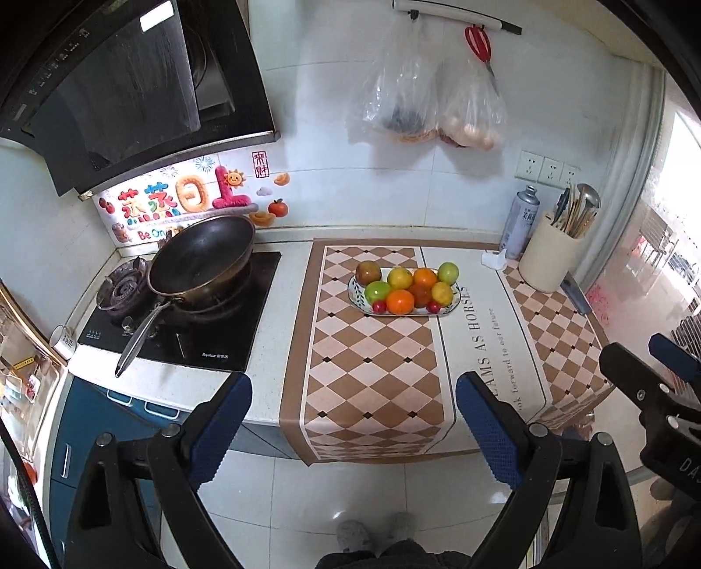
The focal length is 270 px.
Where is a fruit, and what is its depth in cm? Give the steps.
Position in the image: (400, 302)
Edge pixels: (385, 302), (414, 302)
Span in pixels = 414 − 385 = 29 px
Physical span ≈ 6.2 cm
Depth = focal length × physical span ÷ span in pixels = 270 × 6.2 ÷ 29 = 57.7 cm
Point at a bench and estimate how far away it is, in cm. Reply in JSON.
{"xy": [280, 280], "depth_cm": 70.8}
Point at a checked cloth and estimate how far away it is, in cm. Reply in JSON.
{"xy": [372, 372], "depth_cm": 52.1}
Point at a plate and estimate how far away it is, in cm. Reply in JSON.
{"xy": [453, 302], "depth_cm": 61.2}
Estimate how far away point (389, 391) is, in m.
0.49
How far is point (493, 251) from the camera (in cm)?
78.7
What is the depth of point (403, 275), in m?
0.62
